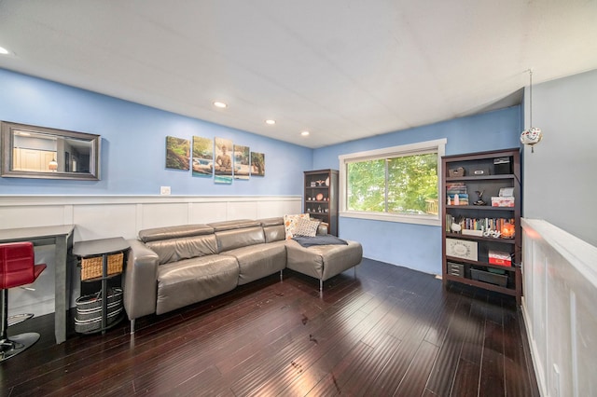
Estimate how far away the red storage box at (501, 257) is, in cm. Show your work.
Edge pixels: (488, 256), (512, 260)
True size ≈ 30.5 cm
Size in pixels = √((512 − 488)² + (260 − 256)²) = 24 px
Focal length ≈ 200 px
Depth = focal length × true size / size in pixels = 200 × 30.5 / 24 = 254.2 cm
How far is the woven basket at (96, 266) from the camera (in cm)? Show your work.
Edge pixels: (80, 270), (123, 263)
True size ≈ 40.1 cm
Size in pixels = √((123 − 80)² + (270 − 263)²) = 44 px
Depth = focal length × true size / size in pixels = 200 × 40.1 / 44 = 182.3 cm
